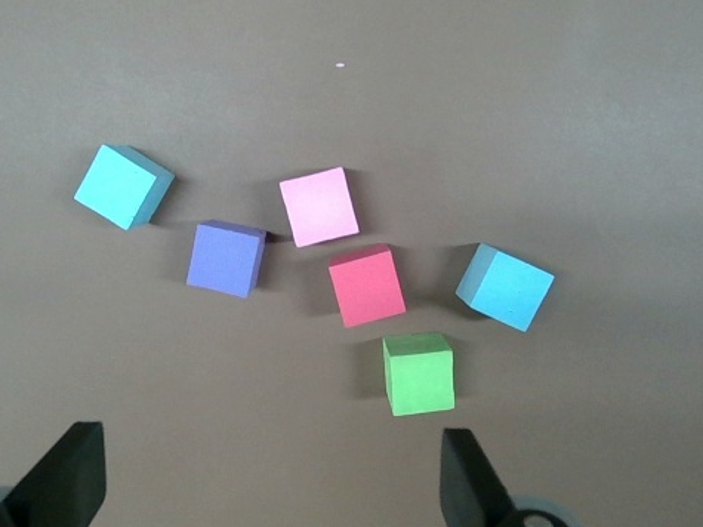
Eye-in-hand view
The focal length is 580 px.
### Give the along-axis distance from the fingertip plane to the blue cube @ (227, 249). Report lengths in centimetres. Answer in JSON.
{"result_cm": 37.6}

### Does aligning the hand with the blue cube @ (227, 249) involve moving right? Answer in JSON.
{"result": false}

### lateral offset of the smooth green foam cube @ (418, 360) from the gripper fingers? Report lengths in centimetres. Answer in JSON. Count right as positive.
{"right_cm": 11.3}

### lateral delta fingertips to the blue block @ (500, 286)
Report lengths in centimetres. Answer in JSON. Positive means right.
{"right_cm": 18.8}

### In this picture, the red block @ (366, 282) is left of the gripper or right? Answer in JSON.
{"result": "right"}

### From the fingertips, how far forward (along the gripper axis) is the blue block @ (500, 286)? Report lengths in centimetres. Answer in JSON.
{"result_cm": 36.9}

### What's the depth to the red block @ (366, 282)? Report lengths in centimetres. Answer in JSON.
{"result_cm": 53.9}

